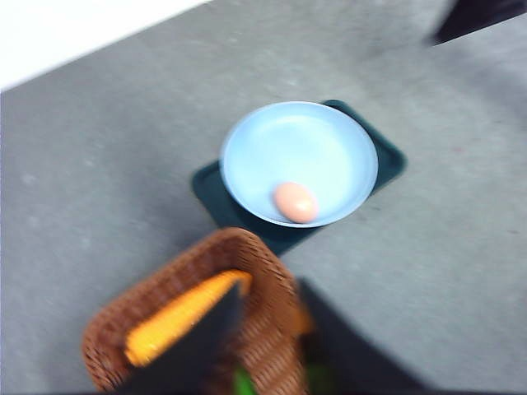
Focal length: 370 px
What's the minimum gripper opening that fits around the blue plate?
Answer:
20.9 cm
